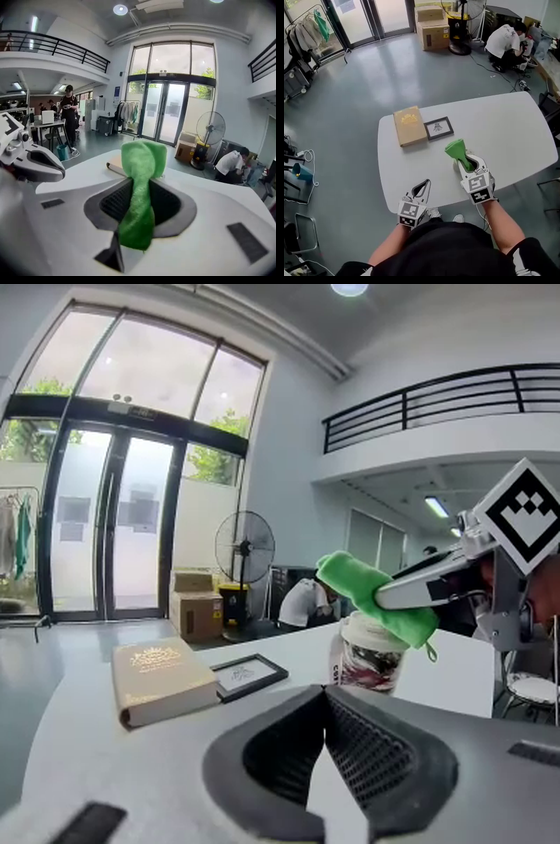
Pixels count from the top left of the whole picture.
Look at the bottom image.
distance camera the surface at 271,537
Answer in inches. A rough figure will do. About 97 in.
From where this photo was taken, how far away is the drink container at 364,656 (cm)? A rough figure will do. About 21 cm.
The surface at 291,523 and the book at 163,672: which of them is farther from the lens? The surface at 291,523.
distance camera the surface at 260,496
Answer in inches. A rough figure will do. About 124 in.
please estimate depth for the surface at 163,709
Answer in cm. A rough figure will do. About 26 cm.
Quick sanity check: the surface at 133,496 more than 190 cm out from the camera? Yes.
